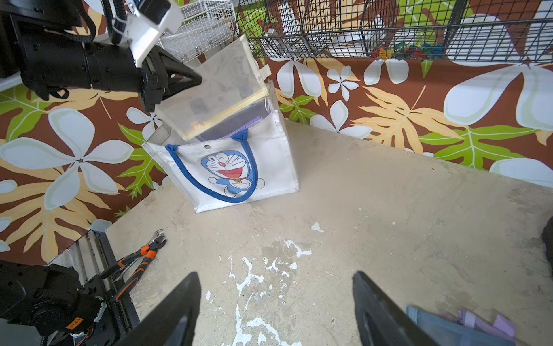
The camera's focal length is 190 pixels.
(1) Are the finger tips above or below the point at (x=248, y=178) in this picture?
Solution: In the picture, the finger tips are below the point at (x=248, y=178).
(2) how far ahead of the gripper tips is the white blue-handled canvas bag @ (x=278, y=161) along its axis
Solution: Around 37.3cm to go.
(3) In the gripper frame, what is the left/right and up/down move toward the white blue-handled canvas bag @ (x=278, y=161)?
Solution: The gripper should go 0.3cm to the right and 10.2cm down.
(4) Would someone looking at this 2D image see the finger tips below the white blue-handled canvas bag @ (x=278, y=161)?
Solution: Yes.
